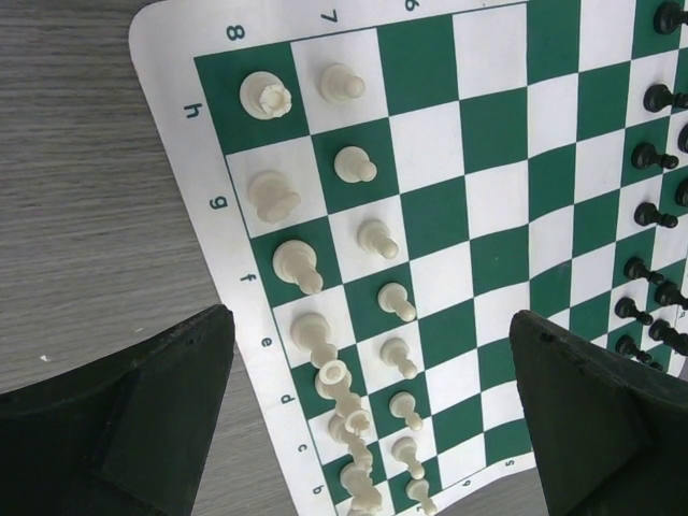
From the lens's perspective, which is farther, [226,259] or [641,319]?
[641,319]

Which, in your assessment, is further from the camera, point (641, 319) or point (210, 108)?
point (641, 319)

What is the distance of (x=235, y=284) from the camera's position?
0.213 m

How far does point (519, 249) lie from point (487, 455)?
0.159m

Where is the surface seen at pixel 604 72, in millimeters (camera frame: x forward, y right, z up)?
(238, 140, 99)

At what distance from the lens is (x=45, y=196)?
0.575ft

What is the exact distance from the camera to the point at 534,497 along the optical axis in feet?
1.216

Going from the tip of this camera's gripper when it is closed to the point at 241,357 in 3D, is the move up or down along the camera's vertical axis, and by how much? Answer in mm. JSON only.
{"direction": "down", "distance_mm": 29}

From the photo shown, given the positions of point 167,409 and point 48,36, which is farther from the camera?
point 48,36

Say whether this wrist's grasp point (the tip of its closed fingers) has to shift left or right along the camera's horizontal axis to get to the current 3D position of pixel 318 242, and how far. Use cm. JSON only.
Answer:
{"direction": "left", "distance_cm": 2.0}

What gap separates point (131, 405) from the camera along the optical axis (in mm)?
89

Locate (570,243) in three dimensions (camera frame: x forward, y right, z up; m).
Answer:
(0.276, 0.139, 0.009)

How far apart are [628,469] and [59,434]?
3.58 inches

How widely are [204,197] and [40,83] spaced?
6.5cm

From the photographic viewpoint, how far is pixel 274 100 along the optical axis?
6.49 inches

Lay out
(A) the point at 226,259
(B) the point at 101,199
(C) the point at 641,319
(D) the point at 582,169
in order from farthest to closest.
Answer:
(C) the point at 641,319 > (D) the point at 582,169 > (A) the point at 226,259 > (B) the point at 101,199

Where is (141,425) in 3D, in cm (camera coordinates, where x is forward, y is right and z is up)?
(9.3, -3.9, -3.3)

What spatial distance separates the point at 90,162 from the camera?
17.6 centimetres

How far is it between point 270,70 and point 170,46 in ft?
0.118

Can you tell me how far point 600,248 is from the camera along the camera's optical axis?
0.942ft

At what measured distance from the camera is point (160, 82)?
173mm

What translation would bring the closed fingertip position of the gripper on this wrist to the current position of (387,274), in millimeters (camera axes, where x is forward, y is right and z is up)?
(90, 14, 10)

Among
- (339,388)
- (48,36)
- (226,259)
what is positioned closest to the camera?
(48,36)

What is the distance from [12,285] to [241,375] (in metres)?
0.101

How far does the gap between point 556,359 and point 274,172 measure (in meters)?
0.136

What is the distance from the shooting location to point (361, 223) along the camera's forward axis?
0.730 feet

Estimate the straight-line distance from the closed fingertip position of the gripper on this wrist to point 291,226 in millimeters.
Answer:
77
